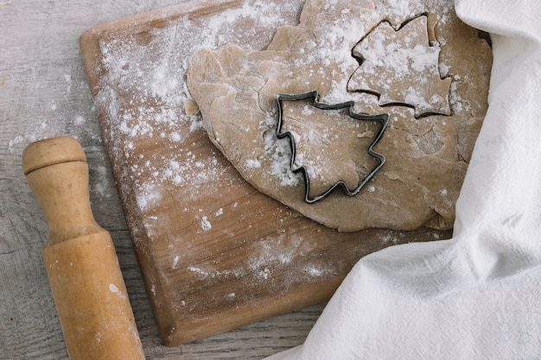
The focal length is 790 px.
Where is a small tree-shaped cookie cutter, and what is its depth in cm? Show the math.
Location: (352, 115)
Endpoints: (278, 93), (370, 179)
Span in pixels = √((370 − 278)² + (179 − 93)²) = 126 px
True span ≈ 8.3 cm
Distance from the camera = focal length × true span ÷ span in pixels = 790 × 8.3 ÷ 126 = 52.0 cm
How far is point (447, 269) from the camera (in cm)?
51.2
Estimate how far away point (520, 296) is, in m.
0.52
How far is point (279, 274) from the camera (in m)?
0.54
